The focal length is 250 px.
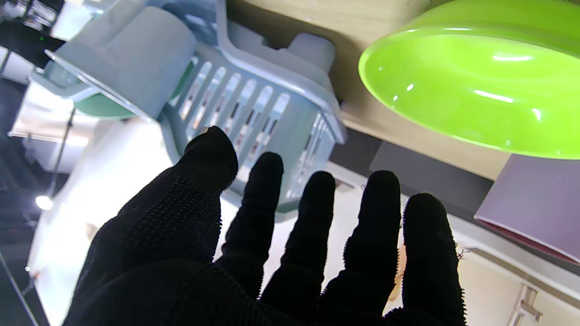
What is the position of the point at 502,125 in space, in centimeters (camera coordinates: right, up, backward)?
(16.9, 3.2, -18.8)

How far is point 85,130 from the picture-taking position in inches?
97.70

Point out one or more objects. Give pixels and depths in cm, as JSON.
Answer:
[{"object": "bowl", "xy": [471, 82], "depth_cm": 19.1}, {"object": "cup", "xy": [535, 204], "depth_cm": 18.5}]

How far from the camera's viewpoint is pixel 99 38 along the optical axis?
23.9cm

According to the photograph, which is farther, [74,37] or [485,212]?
[74,37]

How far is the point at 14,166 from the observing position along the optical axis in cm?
337.0

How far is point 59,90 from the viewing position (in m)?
0.332

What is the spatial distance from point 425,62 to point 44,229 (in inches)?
60.32

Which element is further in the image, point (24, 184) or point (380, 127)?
point (24, 184)

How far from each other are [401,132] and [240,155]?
0.328 metres

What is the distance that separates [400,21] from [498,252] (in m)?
0.477

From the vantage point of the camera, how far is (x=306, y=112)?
0.845 ft

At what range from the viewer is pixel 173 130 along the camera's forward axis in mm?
271

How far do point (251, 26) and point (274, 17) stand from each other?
5.5cm

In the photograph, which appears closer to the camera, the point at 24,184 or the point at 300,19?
the point at 300,19

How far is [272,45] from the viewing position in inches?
12.99

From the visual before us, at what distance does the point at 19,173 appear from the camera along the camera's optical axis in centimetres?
334.6

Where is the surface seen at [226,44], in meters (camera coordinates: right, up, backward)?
(-0.057, 0.128, -0.257)
